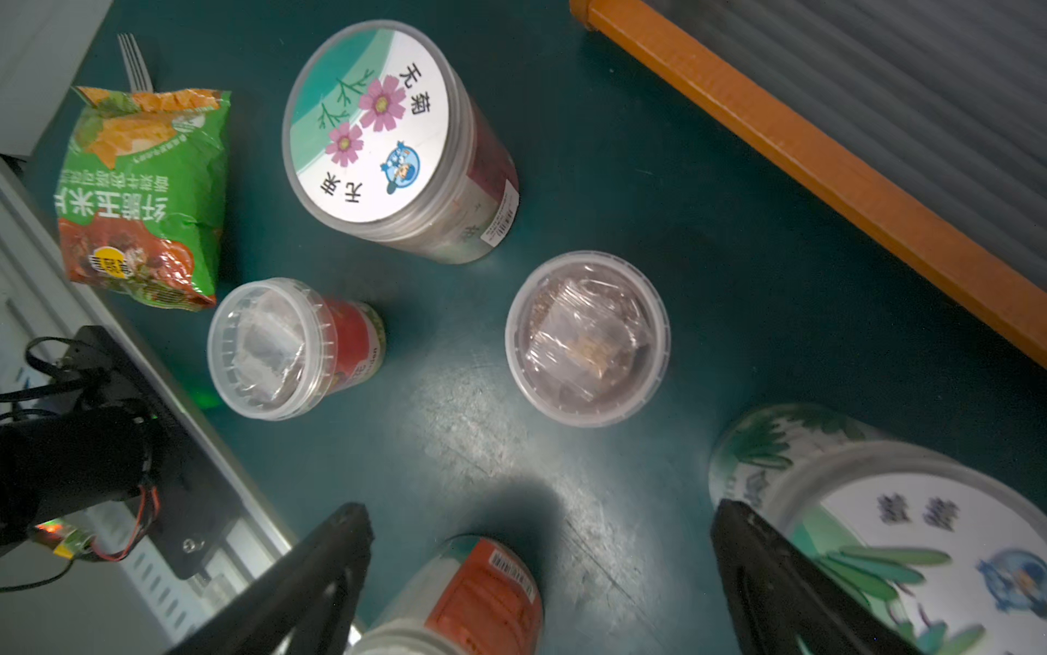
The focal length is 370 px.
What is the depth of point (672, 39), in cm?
18.4
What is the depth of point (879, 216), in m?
0.17
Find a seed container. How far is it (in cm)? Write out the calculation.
Pixel: (587, 337)
Edges: (505, 339), (669, 339)
Size in pixels = 669 − 505 = 164 px
Real size ≈ 6.9 cm
Distance = focal length × real size / size in pixels = 370 × 6.9 / 164 = 15.6 cm
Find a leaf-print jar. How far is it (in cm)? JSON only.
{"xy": [849, 511], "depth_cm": 11.3}
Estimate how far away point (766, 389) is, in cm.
19.8
